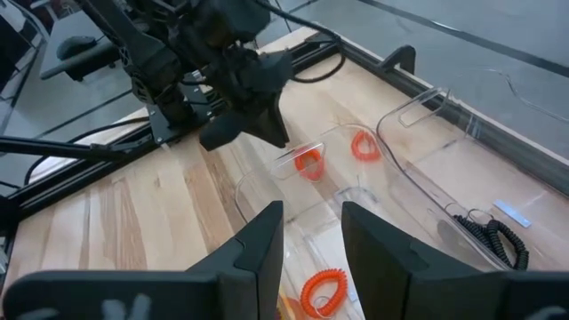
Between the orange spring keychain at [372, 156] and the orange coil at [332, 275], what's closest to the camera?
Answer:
the orange coil
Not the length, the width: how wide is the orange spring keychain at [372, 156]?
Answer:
0.038m
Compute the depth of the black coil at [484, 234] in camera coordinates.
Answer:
0.307m
